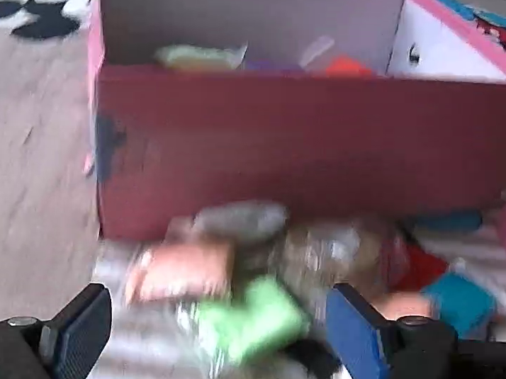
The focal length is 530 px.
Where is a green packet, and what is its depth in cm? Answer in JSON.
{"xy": [260, 319], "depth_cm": 24.2}
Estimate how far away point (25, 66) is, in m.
0.44
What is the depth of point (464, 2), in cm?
80.3
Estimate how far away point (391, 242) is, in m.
0.27
